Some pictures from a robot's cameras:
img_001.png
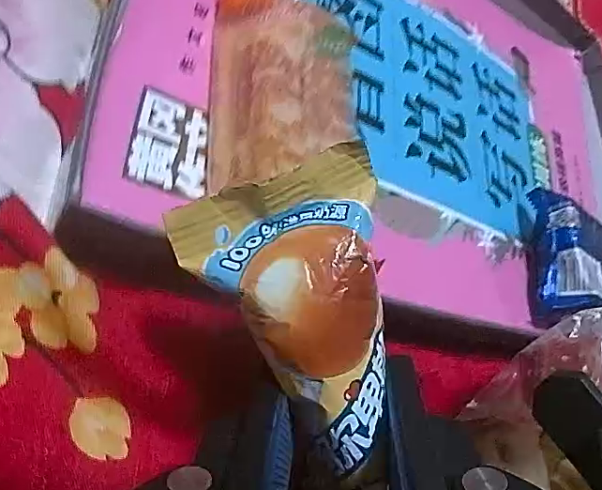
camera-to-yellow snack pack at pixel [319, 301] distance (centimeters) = 9.9
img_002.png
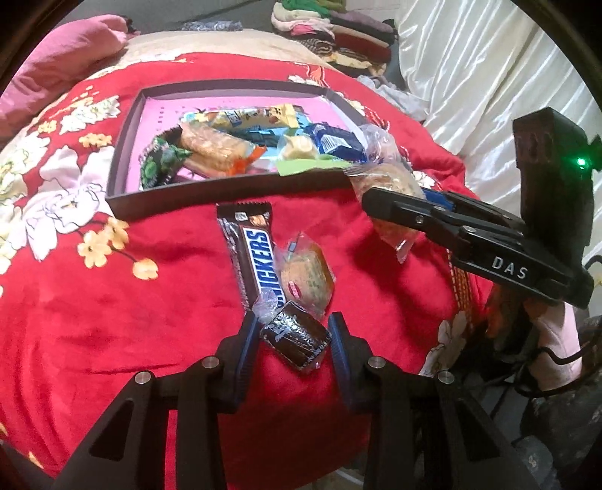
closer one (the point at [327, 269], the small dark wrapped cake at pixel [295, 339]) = small dark wrapped cake at pixel [295, 339]
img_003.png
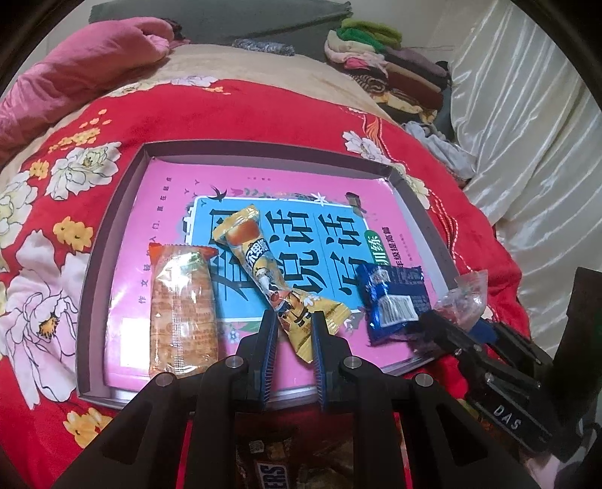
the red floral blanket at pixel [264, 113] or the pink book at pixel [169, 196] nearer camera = pink book
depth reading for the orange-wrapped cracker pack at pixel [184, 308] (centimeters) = 11.6
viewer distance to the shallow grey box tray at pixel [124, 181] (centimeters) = 14.9
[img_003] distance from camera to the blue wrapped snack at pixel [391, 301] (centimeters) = 15.3
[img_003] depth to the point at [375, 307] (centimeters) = 15.6
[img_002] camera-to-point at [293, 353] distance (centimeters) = 10.4
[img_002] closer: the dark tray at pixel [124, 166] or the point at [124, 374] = point at [124, 374]
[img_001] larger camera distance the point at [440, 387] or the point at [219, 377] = point at [440, 387]
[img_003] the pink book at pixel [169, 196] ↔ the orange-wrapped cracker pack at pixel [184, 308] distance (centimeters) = 11.9
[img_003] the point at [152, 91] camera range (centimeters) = 29.9
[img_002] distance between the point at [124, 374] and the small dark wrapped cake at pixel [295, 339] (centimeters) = 10.6
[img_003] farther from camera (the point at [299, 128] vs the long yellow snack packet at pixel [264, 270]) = point at [299, 128]
